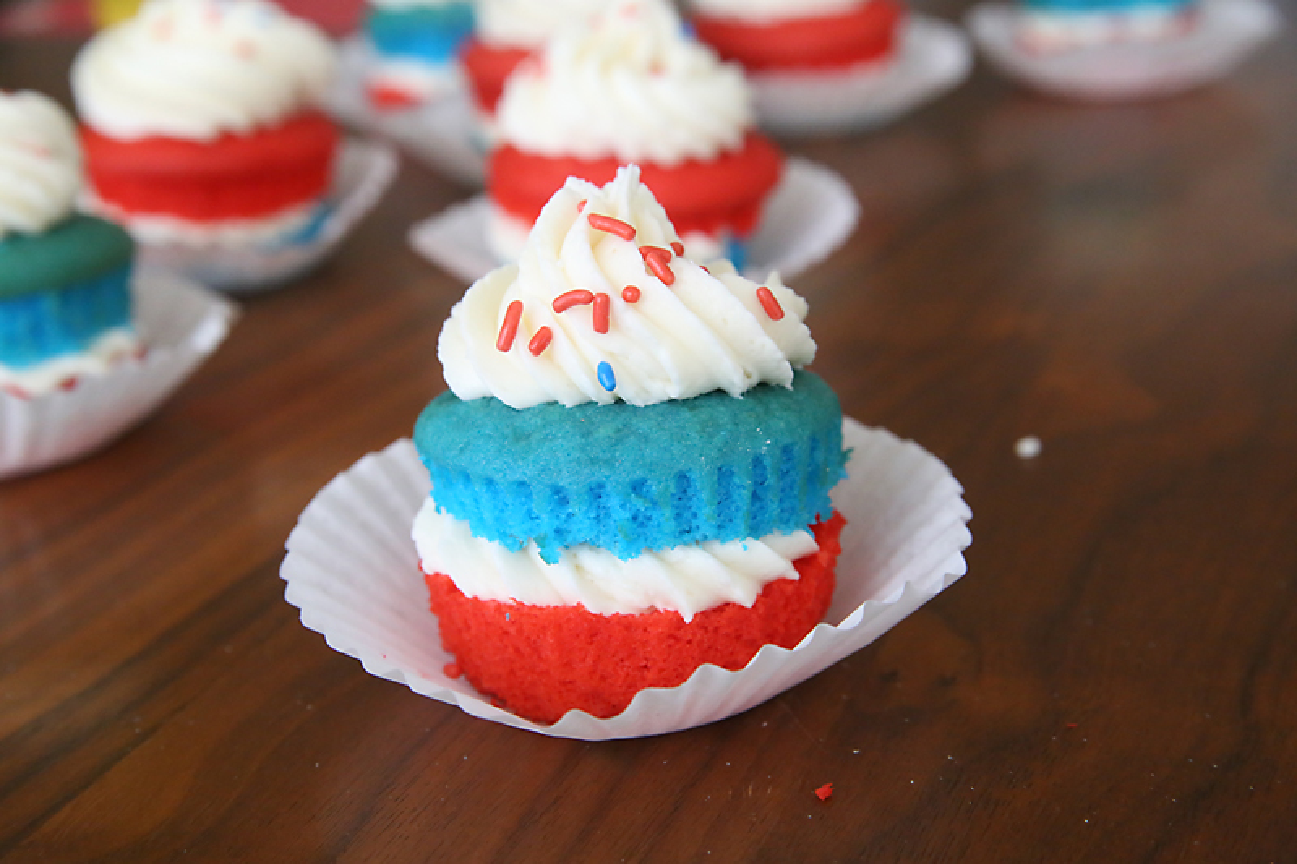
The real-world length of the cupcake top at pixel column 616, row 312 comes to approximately 5 cm.
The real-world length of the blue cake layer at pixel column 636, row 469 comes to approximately 6 cm.
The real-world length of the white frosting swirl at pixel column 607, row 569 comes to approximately 5 cm.
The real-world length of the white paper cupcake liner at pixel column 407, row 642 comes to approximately 11 cm.
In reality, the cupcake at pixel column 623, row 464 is 6 cm wide.
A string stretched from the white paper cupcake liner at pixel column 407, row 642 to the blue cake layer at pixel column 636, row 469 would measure 6 cm.
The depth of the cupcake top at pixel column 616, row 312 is 28 cm.
